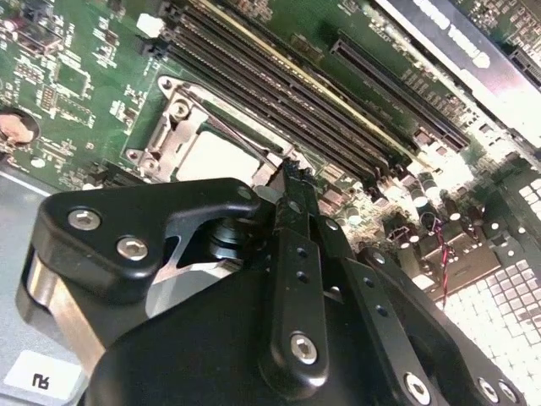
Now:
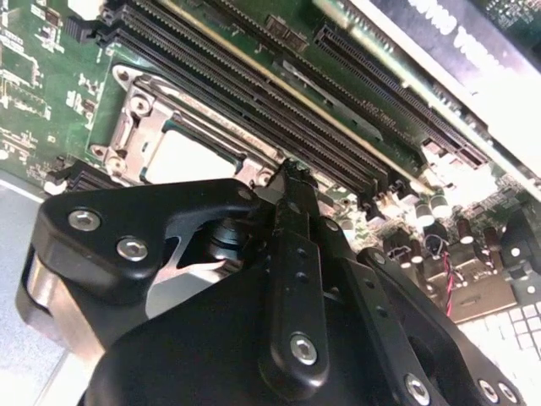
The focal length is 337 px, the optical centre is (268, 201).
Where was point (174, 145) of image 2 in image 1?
[206, 145]
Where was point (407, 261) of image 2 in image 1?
[405, 242]
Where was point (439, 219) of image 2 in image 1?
[431, 201]
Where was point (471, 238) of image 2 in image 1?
[458, 215]
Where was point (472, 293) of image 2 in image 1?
[463, 264]
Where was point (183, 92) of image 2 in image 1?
[216, 98]
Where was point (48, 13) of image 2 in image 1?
[108, 35]
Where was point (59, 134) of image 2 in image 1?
[98, 140]
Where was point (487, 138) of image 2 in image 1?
[472, 101]
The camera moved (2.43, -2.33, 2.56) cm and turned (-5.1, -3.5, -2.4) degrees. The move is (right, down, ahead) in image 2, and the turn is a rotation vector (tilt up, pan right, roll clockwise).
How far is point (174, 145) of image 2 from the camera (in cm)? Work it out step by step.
Same point in image 1: (206, 145)
Lens distortion: small
Corrected for the turn = (206, 145) rotated by (5.1, 3.5, 2.4) degrees = (229, 112)
Shift in x = 229 - 174 = 55 px
Pixels from centre = 229 - 268 = -39 px
Depth = (focal length × move right - pixels from centre × move ahead) / shift = (337 × 2.43 - (-39) × 2.56) / 55 = (818.91 - (-99.84)) / 55 = 918.75 / 55 = 16.7 cm
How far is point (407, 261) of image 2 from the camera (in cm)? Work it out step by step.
Same point in image 1: (405, 242)
Lens distortion: small
Corrected for the turn = (405, 242) rotated by (5.1, 3.5, 2.4) degrees = (427, 219)
Shift in y = 219 - 261 = -42 px
Pixels from centre = 219 - 201 = 18 px
Depth = (focal length × move down - pixels from centre × move ahead) / shift = (337 × (-2.33) - 18 × 2.56) / (-42) = (-785.21 - 46.08) / (-42) = -831.29 / (-42) = 19.8 cm
